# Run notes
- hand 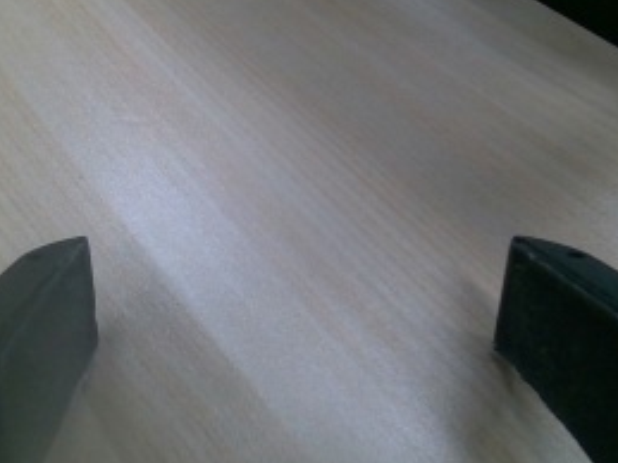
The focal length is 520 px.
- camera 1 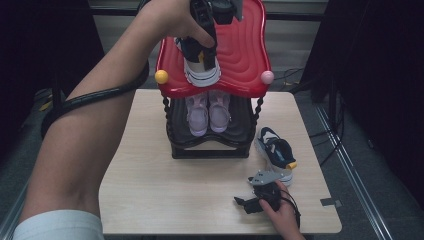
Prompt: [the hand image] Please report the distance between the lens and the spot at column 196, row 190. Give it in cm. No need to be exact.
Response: 12 cm

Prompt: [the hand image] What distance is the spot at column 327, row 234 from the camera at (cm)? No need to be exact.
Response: 11 cm

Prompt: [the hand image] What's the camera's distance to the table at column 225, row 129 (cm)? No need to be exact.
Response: 13 cm

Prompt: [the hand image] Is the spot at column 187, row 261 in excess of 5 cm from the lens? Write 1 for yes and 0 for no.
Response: 1

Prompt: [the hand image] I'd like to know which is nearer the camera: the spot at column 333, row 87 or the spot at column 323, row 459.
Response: The spot at column 323, row 459

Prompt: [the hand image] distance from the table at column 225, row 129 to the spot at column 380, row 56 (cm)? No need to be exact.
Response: 5 cm

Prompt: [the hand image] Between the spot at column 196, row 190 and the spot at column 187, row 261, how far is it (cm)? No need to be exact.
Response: 2 cm

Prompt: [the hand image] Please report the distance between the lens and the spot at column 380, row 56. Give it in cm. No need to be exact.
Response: 14 cm

